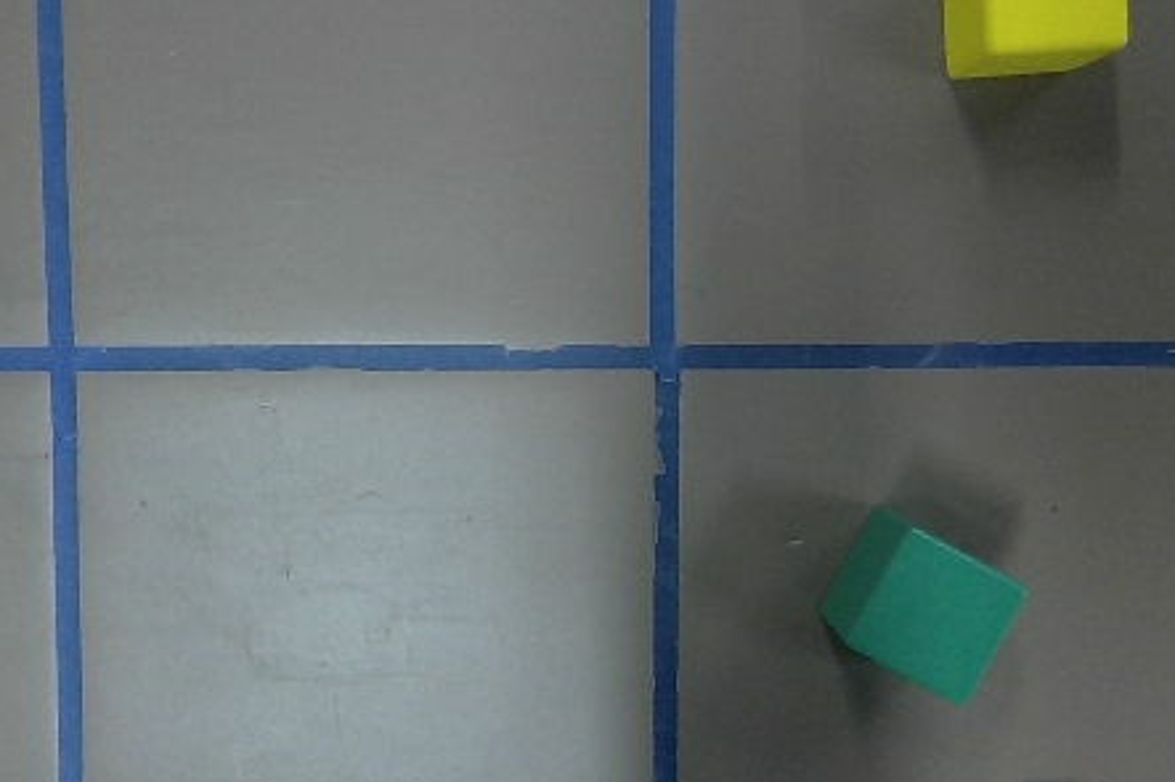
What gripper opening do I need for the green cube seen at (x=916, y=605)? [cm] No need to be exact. 6
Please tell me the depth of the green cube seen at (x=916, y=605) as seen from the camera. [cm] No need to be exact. 44
